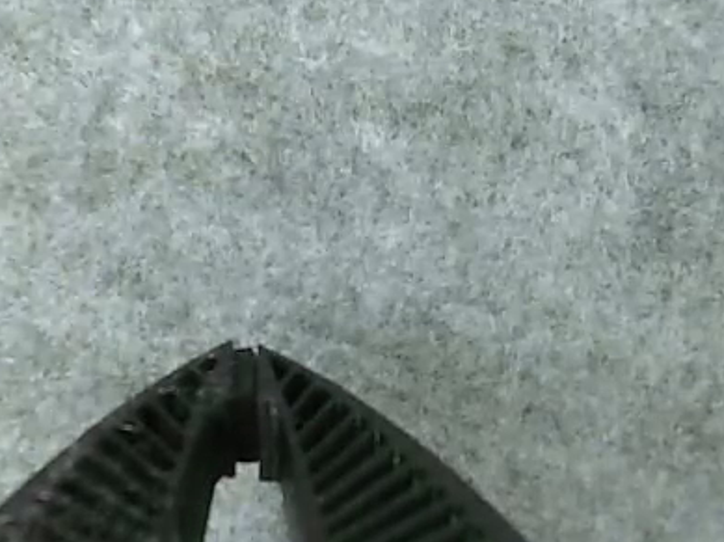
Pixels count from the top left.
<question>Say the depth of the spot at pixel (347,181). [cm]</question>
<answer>14.6 centimeters</answer>
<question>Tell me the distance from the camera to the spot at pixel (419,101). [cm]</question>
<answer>14.8 centimeters</answer>
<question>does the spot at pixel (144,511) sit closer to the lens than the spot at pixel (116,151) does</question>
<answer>yes</answer>
